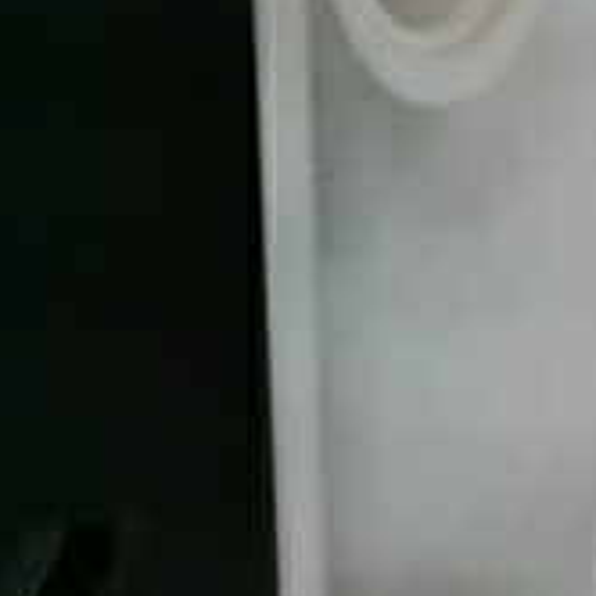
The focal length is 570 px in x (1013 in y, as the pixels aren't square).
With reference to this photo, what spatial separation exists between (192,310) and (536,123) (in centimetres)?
7.7

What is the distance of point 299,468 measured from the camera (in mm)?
88

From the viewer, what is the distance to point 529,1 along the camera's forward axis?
0.08m

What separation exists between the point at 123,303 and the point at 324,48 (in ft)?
0.20

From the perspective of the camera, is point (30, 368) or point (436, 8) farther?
point (30, 368)

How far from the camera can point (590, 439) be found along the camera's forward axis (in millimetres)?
107

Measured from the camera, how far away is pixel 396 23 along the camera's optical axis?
0.10 meters

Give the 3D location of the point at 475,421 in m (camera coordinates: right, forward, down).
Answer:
(0.035, 0.109, 0.014)

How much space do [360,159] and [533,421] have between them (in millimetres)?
44

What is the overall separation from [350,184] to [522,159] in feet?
0.10

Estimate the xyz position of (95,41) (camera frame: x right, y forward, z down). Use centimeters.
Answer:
(-4.3, 12.5, -3.1)

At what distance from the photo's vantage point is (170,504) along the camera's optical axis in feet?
0.45

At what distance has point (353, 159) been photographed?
10.5cm

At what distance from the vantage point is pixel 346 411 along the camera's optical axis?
111 millimetres

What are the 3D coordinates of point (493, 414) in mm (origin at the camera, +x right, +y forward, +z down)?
(38, 108, 13)

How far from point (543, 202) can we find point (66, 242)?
0.10m

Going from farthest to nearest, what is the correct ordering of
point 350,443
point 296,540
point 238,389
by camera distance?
point 238,389 → point 350,443 → point 296,540

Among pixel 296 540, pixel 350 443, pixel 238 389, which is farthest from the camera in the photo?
pixel 238 389

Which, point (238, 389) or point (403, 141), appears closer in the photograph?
point (403, 141)

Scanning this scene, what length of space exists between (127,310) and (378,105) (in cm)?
6.5

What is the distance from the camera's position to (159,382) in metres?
0.13

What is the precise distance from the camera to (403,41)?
85 millimetres

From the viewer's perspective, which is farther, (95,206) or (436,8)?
(95,206)
